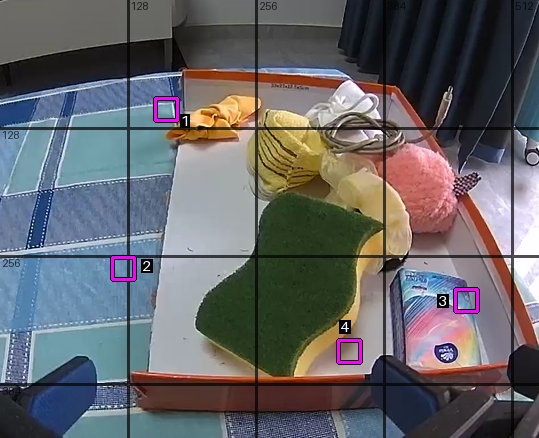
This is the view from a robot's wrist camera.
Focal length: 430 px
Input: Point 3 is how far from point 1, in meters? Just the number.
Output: 0.354
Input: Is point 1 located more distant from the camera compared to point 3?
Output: Yes.
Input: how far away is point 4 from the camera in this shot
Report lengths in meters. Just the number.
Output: 0.250
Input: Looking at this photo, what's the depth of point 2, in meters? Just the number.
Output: 0.284
